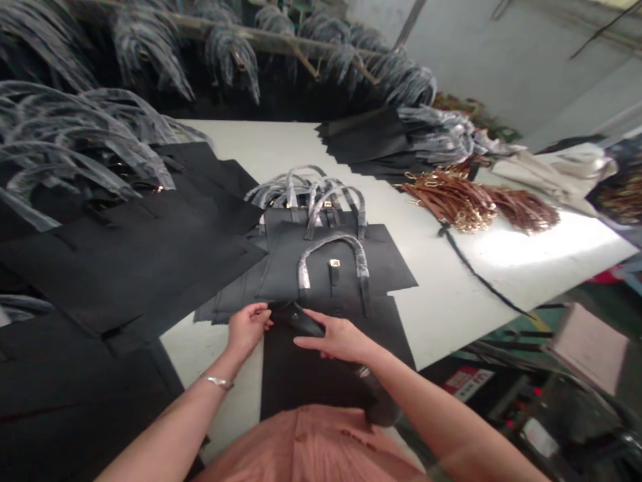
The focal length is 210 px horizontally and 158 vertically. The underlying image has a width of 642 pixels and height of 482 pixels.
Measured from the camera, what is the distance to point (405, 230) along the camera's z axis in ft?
2.334

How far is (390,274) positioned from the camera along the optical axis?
591 millimetres

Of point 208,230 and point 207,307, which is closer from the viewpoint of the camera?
point 207,307

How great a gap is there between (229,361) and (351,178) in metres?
0.816

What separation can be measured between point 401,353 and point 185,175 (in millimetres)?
806

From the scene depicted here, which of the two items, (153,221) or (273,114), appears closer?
(153,221)

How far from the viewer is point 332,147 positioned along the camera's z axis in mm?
894

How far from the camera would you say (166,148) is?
58.1cm

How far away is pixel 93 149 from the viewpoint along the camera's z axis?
519mm

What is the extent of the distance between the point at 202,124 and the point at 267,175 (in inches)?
14.76

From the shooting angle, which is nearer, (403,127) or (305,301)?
(305,301)

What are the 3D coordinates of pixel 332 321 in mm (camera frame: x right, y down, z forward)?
(19, 184, 355)

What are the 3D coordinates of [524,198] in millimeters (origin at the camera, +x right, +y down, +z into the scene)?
(920, -256, 962)

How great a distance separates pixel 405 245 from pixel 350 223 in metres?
0.199

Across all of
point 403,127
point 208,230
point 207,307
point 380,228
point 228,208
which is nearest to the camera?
point 207,307

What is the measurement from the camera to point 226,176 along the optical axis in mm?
640

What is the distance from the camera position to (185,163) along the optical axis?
58.9 centimetres

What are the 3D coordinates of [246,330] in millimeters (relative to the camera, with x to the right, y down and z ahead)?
(-132, 213, 369)

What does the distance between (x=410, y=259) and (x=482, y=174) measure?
0.881m

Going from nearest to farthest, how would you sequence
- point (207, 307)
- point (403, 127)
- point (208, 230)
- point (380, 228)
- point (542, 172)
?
point (207, 307) → point (208, 230) → point (380, 228) → point (403, 127) → point (542, 172)

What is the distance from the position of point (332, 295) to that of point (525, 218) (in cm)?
94.7

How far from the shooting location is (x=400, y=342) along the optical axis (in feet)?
1.609

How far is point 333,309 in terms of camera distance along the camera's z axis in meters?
0.492
